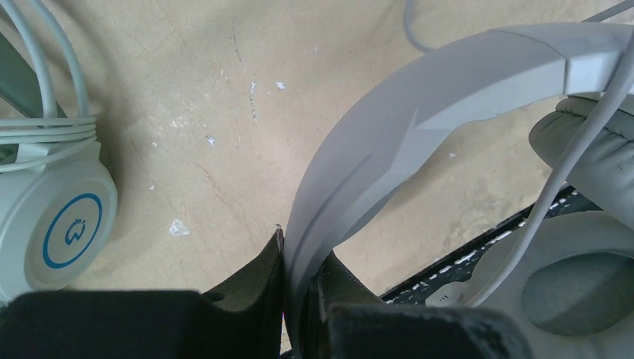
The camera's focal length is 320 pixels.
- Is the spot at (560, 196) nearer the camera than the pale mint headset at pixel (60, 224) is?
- no
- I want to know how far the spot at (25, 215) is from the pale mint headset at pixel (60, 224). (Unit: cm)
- approximately 2.7 cm
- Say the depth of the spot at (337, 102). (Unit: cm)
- approximately 26.1 cm
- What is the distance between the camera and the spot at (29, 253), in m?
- approximately 0.175 m
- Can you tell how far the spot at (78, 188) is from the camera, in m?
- approximately 0.201 m
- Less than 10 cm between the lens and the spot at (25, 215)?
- no
